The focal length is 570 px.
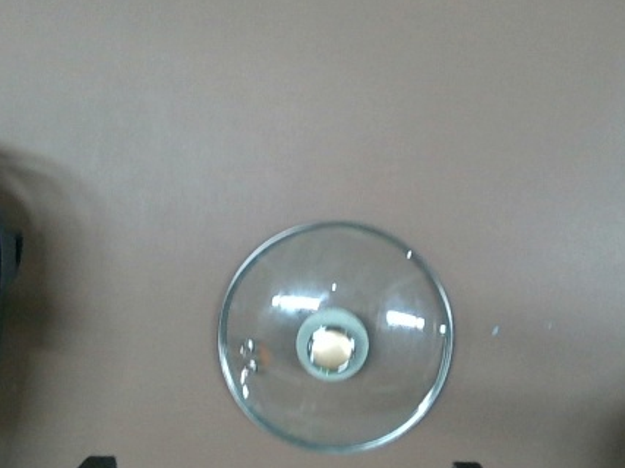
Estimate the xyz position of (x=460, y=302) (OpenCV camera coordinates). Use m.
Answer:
(0.151, 0.070, 0.576)

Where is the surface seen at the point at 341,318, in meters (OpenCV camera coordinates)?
(0.028, 0.081, 0.538)

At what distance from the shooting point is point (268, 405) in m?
0.58

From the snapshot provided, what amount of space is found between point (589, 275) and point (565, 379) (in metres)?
0.11

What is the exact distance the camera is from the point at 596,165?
0.57 m

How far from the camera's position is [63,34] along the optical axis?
0.60 meters

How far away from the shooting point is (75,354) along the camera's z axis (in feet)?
1.95

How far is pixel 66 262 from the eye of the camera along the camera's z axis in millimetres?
597

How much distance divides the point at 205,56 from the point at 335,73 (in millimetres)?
134

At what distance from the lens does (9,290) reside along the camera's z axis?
599 mm

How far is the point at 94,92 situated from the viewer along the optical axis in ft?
1.97

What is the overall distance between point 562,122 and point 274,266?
12.83 inches

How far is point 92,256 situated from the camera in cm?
59.6

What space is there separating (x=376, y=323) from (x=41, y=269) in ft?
1.17

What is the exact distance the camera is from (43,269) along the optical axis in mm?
598

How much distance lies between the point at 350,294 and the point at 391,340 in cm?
6.3

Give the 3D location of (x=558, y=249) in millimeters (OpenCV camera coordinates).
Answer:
(250, 16, 572)

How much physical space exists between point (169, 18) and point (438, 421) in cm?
49.9
